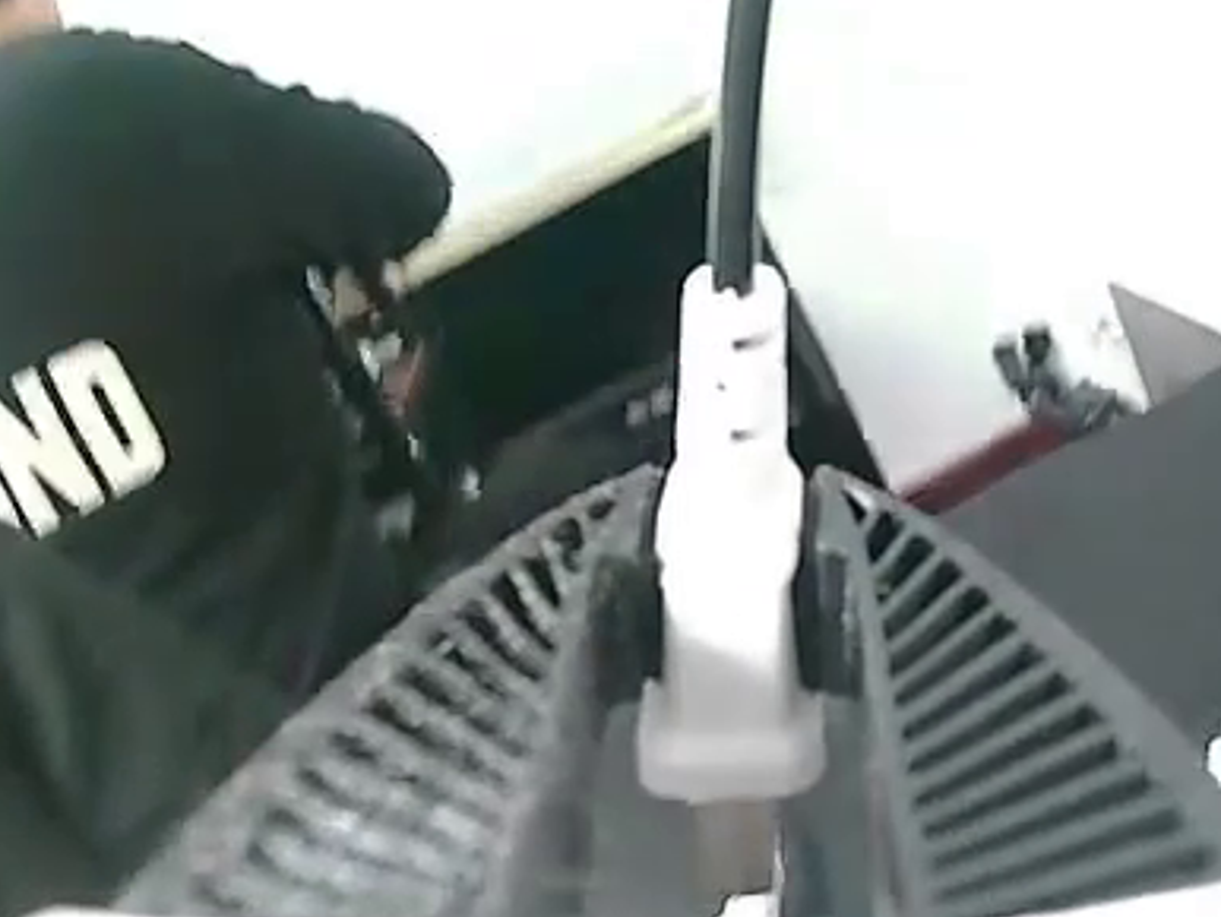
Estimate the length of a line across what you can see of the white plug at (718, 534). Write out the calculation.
Physical size ≈ 1.2 cm
Edges: (656, 534), (801, 534)
Apparent size = 801 - 656 = 145 px
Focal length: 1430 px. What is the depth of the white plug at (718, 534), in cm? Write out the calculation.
Distance = focal length · physical size / apparent size = 1430 · 1.2 / 145 = 11.8 cm
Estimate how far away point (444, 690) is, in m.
0.093
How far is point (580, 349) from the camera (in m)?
1.288
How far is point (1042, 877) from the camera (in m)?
0.081
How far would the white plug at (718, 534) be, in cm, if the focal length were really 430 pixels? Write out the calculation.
Distance = focal length · physical size / apparent size = 430 · 1.2 / 145 = 3.6 cm
